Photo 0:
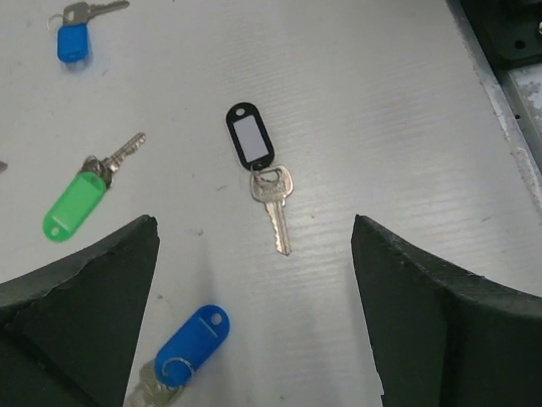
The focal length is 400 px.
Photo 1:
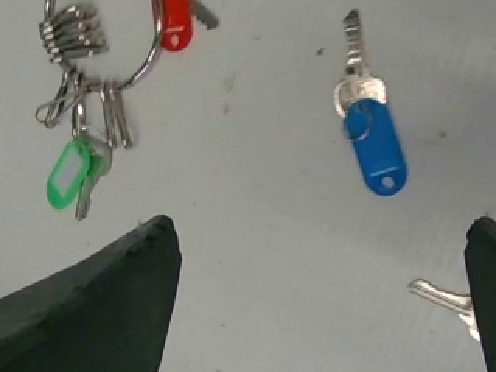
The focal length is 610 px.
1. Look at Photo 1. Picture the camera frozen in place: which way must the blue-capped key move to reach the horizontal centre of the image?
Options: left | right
left
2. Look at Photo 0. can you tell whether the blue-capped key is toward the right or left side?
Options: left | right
left
